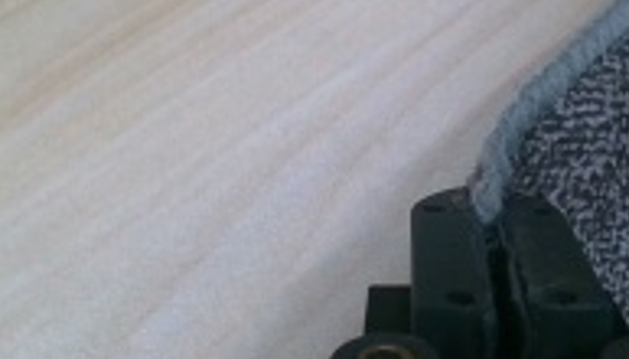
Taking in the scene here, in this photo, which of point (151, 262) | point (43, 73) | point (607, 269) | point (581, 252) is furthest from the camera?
point (43, 73)

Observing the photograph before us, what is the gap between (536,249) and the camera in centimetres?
8.7

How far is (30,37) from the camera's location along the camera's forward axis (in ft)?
0.539

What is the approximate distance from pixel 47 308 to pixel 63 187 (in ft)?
0.080

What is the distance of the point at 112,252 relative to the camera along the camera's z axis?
14.1cm

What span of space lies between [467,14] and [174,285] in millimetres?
85

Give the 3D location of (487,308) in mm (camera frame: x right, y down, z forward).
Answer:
(20, 15, 78)

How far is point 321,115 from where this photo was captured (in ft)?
0.491

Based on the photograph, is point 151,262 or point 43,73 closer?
point 151,262

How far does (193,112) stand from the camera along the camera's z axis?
153mm

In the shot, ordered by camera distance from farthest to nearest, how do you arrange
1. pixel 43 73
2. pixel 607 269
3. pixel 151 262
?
pixel 43 73 → pixel 151 262 → pixel 607 269

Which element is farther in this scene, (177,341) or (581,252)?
(177,341)

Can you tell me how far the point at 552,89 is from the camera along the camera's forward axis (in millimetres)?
121

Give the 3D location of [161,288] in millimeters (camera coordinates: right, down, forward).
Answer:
(-28, 21, 137)

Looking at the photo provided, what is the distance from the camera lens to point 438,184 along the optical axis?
0.461ft

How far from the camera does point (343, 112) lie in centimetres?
14.9

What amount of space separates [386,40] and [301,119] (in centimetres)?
2.6

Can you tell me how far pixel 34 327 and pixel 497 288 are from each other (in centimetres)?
8.8

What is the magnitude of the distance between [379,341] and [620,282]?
57 mm

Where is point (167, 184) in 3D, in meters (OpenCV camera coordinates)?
(-0.028, 0.001, 0.146)

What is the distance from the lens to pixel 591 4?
0.508ft

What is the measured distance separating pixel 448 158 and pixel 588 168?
0.031 metres

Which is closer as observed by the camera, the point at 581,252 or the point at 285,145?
the point at 581,252
